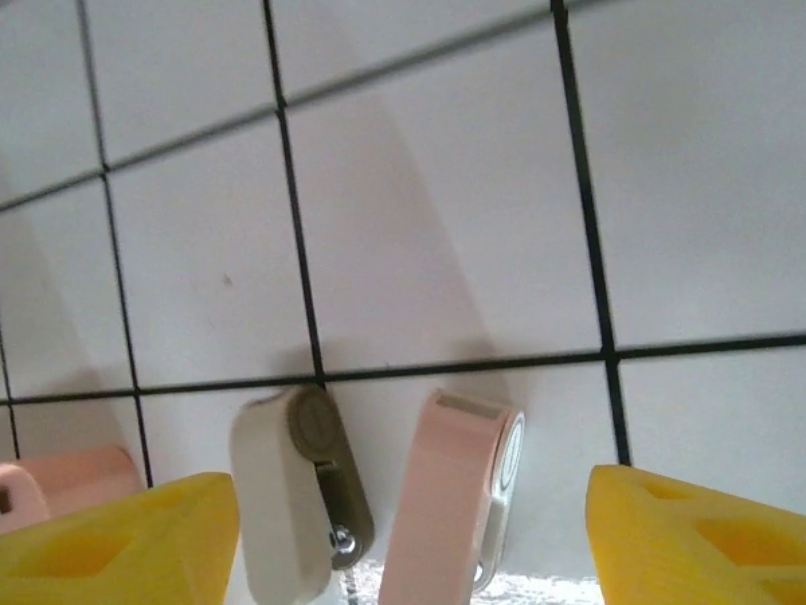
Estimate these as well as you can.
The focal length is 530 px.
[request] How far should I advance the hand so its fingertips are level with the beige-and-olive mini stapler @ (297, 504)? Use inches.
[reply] 2.0 in.
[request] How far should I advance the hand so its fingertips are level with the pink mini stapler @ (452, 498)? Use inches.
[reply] 1.3 in.
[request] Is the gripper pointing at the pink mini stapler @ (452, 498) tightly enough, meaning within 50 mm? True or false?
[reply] True.
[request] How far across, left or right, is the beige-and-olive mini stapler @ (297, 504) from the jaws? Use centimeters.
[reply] Left by 3.3 cm.
